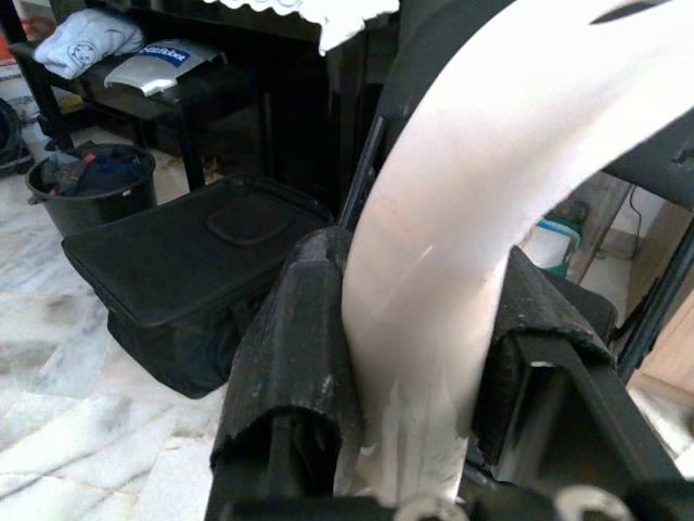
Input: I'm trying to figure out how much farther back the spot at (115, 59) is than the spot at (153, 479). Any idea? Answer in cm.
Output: 35.3 cm
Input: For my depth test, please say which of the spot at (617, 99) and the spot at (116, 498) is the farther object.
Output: The spot at (116, 498)
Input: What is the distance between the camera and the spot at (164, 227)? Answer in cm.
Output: 96.0 cm
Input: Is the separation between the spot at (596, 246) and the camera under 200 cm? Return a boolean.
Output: True
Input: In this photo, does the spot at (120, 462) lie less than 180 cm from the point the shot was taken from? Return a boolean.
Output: True
